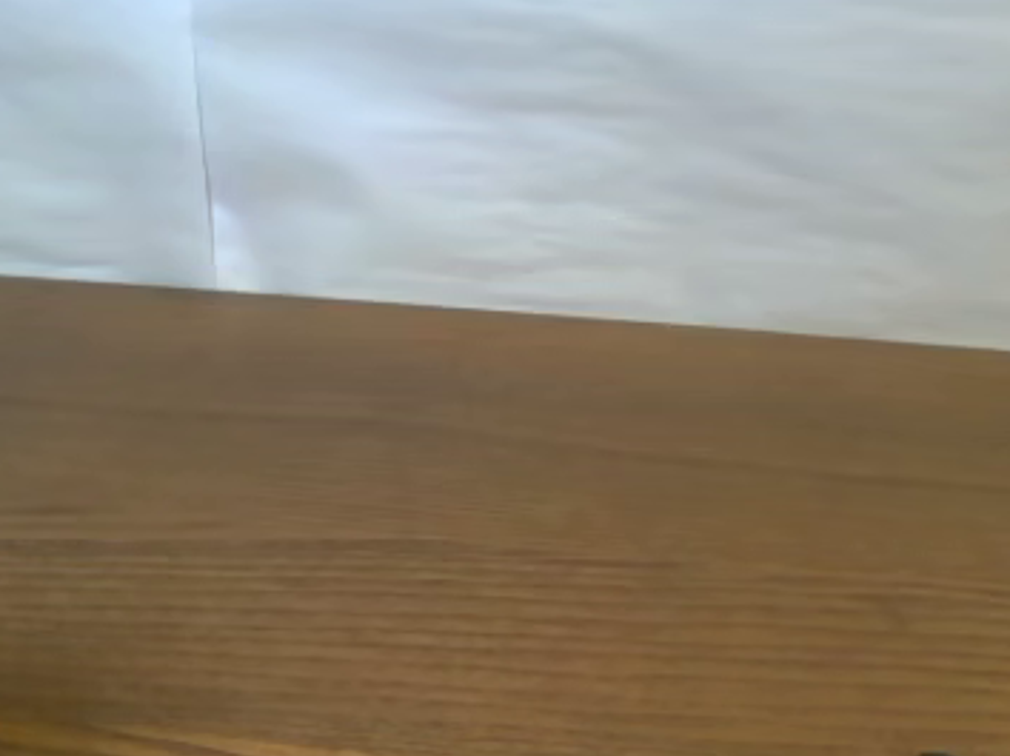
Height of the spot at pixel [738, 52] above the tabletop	16.5 centimetres.
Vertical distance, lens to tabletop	24.5 centimetres.
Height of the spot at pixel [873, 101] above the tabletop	14.3 centimetres.
